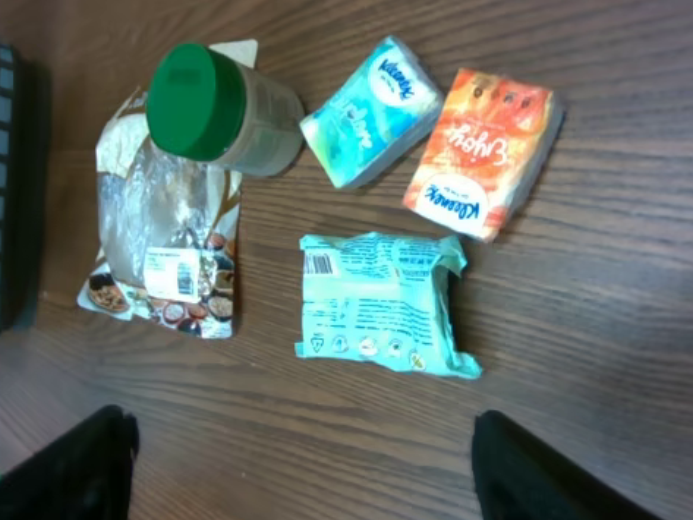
the surface at x=282, y=223–the surface at x=142, y=191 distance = 5 inches
the surface at x=469, y=254–the surface at x=664, y=397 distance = 4 inches
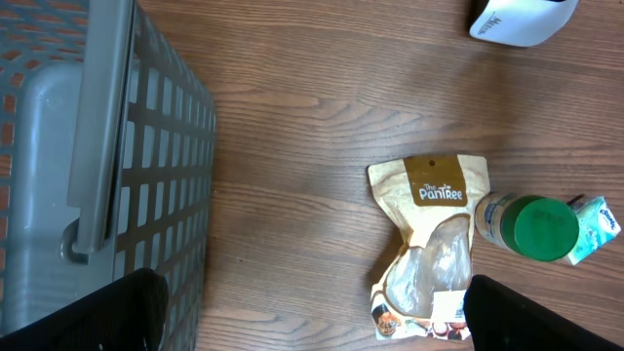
the surface at x=191, y=112–the surface at x=484, y=191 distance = 13 inches
the surface at x=178, y=48–the surface at x=136, y=193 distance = 12 inches
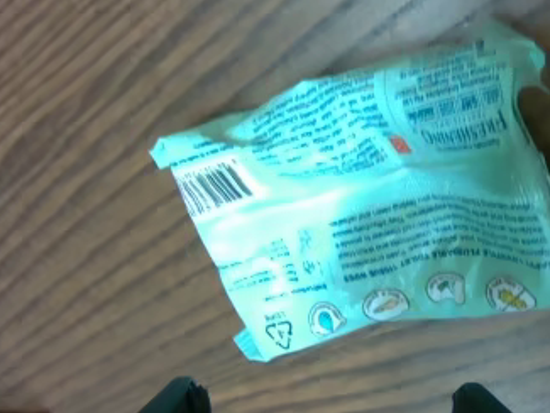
the surface at x=432, y=271–the surface at x=495, y=19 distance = 3 inches
the surface at x=83, y=346–the surface at x=232, y=237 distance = 4 inches
